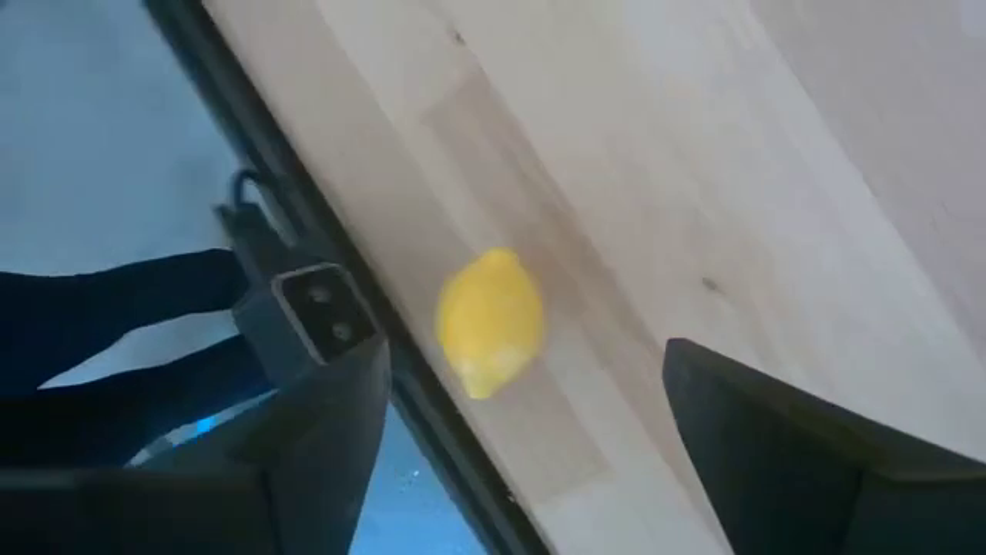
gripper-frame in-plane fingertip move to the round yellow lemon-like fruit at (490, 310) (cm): left 1.2 / down 2.0
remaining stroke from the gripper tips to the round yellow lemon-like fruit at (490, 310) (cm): 7.4
